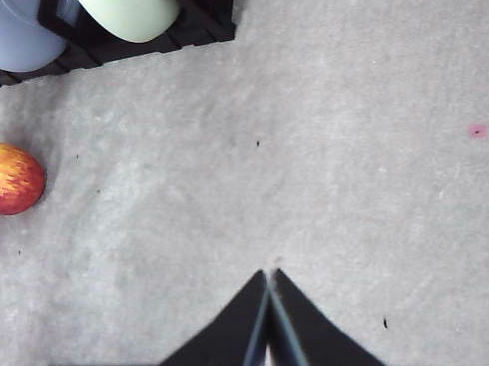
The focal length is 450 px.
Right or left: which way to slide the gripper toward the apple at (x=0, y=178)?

I'd say left.

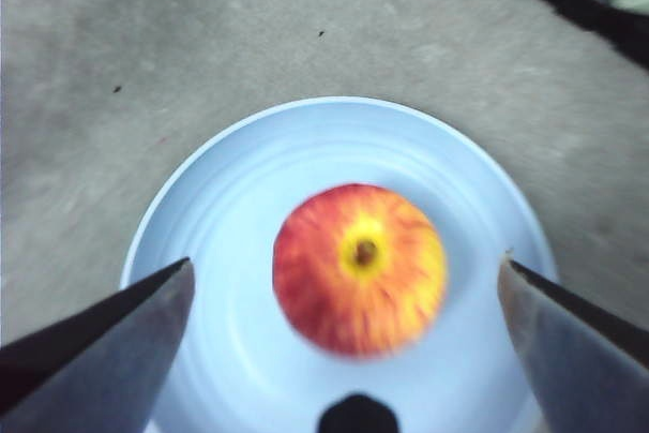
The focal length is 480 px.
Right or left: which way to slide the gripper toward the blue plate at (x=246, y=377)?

I'd say left.

